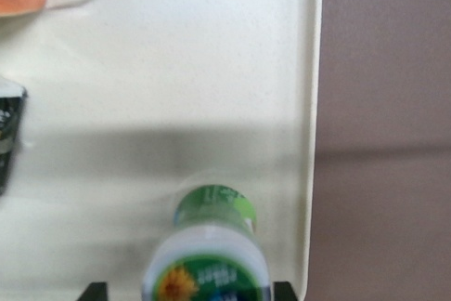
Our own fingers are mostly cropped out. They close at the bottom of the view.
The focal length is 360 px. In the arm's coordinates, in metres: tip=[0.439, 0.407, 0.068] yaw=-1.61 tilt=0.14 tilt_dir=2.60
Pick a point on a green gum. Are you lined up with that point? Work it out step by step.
Green gum: pixel (208, 289)
Going straight down, the gripper lands at: (193, 291)
Offset right in the image ~ 0.008 m
Offset up in the image ~ 0.005 m
Image right, in the arm's axes = (cos(yaw), sin(yaw)) = (cos(-1.61), sin(-1.61)) = (-0.039, -0.999)
Image up, in the arm's axes = (-sin(yaw), cos(yaw)) = (0.999, -0.039)
Move = offset right * image right + offset up * image up = 0.008 * (-0.039, -0.999) + 0.005 * (0.999, -0.039) = (0.005, -0.008) m
Target = tip + move = (0.439, 0.407) + (0.005, -0.008) = (0.444, 0.399) m
Length of the move = sqrt(0.005**2 + (-0.008)**2) = 0.009 m
Lined up (within 0.02 m)? 0.009 < 0.02, so yes
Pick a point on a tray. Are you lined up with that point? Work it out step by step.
Tray: pixel (147, 66)
Going straight down, the gripper lands at: (193, 291)
Offset right in the image ~ -0.033 m
Offset up in the image ~ 0.097 m
Image right, in the arm's axes = (cos(yaw), sin(yaw)) = (cos(-1.61), sin(-1.61)) = (-0.039, -0.999)
Image up, in the arm's axes = (-sin(yaw), cos(yaw)) = (0.999, -0.039)
Move = offset right * image right + offset up * image up = -0.033 * (-0.039, -0.999) + 0.097 * (0.999, -0.039) = (0.098, 0.029) m
Target = tip + move = (0.439, 0.407) + (0.098, 0.029) = (0.537, 0.436) m
Length of the move = sqrt(0.098**2 + 0.029**2) = 0.102 m
Lined up (within 0.02 m)? 0.102 >= 0.02, so no
